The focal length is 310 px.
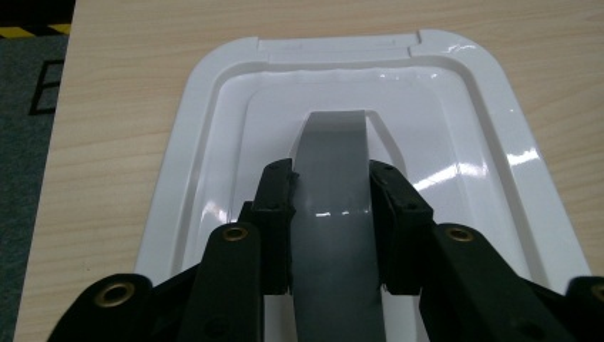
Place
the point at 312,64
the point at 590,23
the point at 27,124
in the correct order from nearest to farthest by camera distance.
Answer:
the point at 312,64
the point at 590,23
the point at 27,124

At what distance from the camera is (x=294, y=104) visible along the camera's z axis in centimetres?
19.1

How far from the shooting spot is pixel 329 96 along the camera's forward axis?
0.639ft

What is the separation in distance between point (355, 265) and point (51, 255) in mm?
151

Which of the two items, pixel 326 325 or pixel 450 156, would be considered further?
pixel 450 156

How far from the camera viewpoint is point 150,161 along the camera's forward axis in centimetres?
17.1

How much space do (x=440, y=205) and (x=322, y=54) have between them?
0.119 meters

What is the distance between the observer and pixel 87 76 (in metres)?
0.192

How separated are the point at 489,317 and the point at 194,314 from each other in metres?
0.048

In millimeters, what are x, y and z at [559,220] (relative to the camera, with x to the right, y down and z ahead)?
(135, 26, 162)

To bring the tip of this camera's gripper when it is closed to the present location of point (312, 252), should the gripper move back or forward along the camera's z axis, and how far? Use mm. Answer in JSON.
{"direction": "back", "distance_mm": 30}

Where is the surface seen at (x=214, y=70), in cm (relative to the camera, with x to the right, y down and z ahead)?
(-5.5, -6.3, 19.4)

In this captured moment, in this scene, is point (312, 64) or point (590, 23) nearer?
point (312, 64)

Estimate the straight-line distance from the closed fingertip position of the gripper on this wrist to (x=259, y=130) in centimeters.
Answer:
8.3

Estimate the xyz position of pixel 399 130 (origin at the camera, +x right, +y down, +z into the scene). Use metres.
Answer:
(0.059, -0.025, 0.186)

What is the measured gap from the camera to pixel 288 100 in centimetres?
19.2

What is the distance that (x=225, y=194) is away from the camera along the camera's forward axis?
16.5cm

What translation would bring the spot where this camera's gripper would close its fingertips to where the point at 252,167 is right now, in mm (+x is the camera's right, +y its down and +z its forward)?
(-37, -10, 59)

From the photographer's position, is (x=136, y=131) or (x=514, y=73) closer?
(x=136, y=131)

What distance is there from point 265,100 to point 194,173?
62mm

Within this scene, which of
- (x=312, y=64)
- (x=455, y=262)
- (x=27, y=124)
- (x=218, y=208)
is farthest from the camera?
(x=27, y=124)

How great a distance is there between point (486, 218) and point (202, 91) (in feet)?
0.586

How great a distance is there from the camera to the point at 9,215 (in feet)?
2.485

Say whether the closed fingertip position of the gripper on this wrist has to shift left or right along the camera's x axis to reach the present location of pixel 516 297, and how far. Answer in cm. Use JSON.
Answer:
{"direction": "right", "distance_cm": 2.8}

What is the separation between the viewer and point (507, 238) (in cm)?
16.4

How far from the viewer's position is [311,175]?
9.3cm
